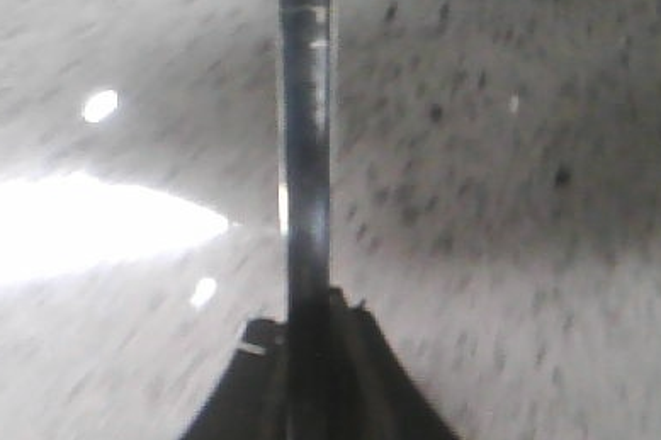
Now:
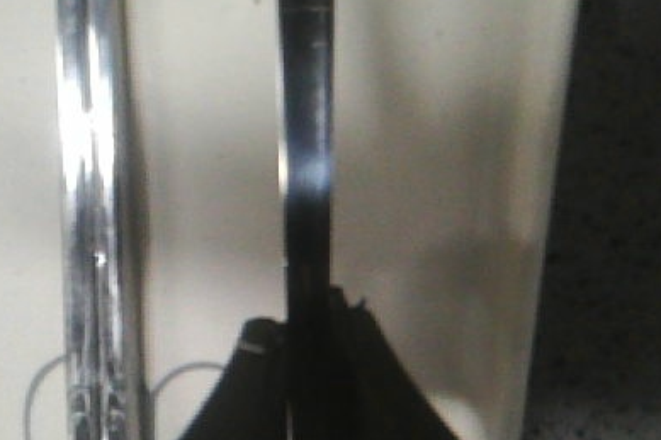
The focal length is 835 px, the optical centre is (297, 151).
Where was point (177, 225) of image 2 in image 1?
out of view
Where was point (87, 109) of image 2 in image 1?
out of view
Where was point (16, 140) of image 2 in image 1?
out of view
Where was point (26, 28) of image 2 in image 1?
out of view
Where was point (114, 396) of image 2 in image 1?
out of view
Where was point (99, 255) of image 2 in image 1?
out of view
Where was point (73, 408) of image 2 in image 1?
out of view
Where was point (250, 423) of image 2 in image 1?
on the gripper
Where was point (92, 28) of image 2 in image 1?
out of view
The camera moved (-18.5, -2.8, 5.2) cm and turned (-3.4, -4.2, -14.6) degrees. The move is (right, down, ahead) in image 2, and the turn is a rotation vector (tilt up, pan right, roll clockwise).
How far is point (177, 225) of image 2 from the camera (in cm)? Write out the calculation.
Match in image 1: out of view, so can't triangulate
Estimated depth ≈ 14.0 cm
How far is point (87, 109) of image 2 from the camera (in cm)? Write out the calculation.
Match in image 1: out of view, so can't triangulate
Estimated depth ≈ 13.6 cm
